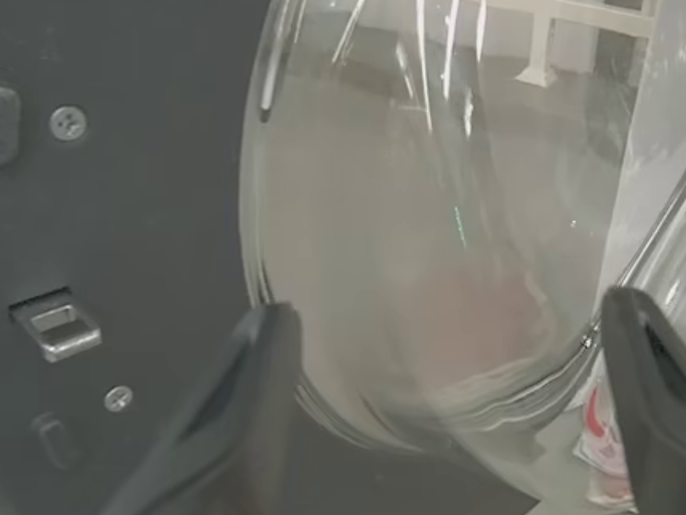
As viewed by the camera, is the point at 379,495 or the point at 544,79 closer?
the point at 544,79

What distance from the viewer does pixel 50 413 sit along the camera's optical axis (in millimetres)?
145

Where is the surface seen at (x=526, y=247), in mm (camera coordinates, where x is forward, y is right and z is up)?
(185, 44, 2)

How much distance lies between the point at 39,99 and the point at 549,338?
0.128m

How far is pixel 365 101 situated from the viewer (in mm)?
168

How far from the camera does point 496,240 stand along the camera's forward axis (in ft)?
0.595

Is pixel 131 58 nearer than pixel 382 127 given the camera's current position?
Yes

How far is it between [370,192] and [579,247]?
0.188 ft

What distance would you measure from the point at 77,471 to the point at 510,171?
104 millimetres

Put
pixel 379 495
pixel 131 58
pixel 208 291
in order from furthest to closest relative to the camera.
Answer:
1. pixel 379 495
2. pixel 208 291
3. pixel 131 58

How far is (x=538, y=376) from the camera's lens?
19.8 cm

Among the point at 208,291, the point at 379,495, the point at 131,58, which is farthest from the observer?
the point at 379,495

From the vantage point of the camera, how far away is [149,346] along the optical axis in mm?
159

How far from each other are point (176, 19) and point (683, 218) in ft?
0.481

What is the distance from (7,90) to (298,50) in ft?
0.194

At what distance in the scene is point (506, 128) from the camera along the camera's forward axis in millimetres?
172

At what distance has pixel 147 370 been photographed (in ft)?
0.523

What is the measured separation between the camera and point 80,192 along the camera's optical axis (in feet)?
0.455

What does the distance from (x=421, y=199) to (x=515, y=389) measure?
0.058 meters

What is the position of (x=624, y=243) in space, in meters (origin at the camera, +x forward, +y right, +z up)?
(0.200, 0.074, 0.003)

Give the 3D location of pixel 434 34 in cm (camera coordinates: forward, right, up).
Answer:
(16.6, 2.0, 4.8)

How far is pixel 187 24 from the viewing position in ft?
0.470
